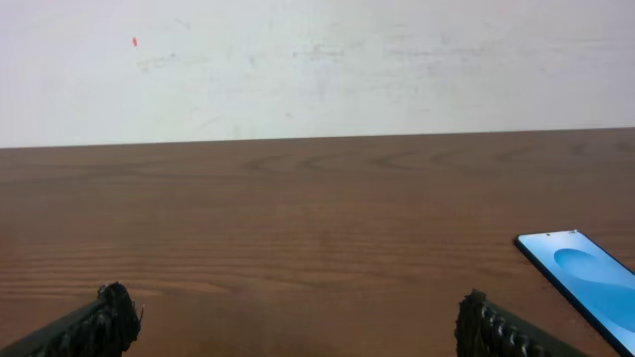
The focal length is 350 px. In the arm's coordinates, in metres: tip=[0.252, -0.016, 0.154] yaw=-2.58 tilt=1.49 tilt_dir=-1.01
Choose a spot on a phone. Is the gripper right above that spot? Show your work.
Phone: pixel (593, 279)
Going straight down, the gripper lands: below the picture
Offset right in the picture ≈ 0.266 m
Offset up in the picture ≈ 0.158 m
Picture right, in the arm's axes = (cos(yaw), sin(yaw)) = (cos(-2.58), sin(-2.58)) = (-0.846, -0.533)
Picture up, in the arm's axes = (-sin(yaw), cos(yaw)) = (0.533, -0.846)
Move = offset right × picture right + offset up × picture up = 0.266 × (-0.846, -0.533) + 0.158 × (0.533, -0.846) = (-0.141, -0.275) m
Target = tip + move = (0.252, -0.016) + (-0.141, -0.275) = (0.111, -0.291) m
Length of the move = √((-0.141)² + (-0.275)²) = 0.309 m
Lined up (within 0.02 m)? 0.309 ≥ 0.02, so no
